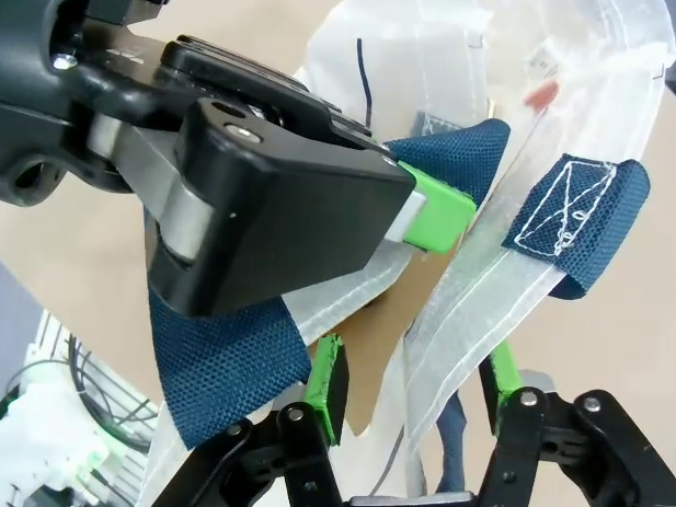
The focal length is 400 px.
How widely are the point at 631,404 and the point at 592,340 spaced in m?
0.107

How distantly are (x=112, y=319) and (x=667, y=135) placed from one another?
64.0cm

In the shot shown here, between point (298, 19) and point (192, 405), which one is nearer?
point (192, 405)

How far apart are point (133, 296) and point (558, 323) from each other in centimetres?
41.1

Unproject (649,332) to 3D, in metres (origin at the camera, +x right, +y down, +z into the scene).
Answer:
(0.338, 0.083, 0.334)

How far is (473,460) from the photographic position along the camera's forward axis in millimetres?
334

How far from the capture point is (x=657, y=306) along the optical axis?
33.3 cm

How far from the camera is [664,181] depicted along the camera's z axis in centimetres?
33.2

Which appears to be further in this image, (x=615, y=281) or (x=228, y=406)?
(x=615, y=281)

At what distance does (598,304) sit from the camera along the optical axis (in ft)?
1.109

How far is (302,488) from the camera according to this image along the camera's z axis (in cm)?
7.3

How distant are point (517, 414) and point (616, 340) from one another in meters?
0.353

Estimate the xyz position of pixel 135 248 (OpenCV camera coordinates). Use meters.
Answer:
(-0.196, -0.006, 0.354)

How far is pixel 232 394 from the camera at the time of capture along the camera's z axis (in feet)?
0.329

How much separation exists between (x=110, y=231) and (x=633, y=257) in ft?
1.762

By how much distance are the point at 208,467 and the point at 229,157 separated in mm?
70

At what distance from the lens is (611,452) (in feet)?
0.227

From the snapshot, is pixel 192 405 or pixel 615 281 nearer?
pixel 192 405

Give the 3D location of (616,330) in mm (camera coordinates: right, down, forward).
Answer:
(287, 77, 337)

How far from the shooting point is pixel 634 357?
335 mm

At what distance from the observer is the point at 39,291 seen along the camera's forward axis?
36.0cm
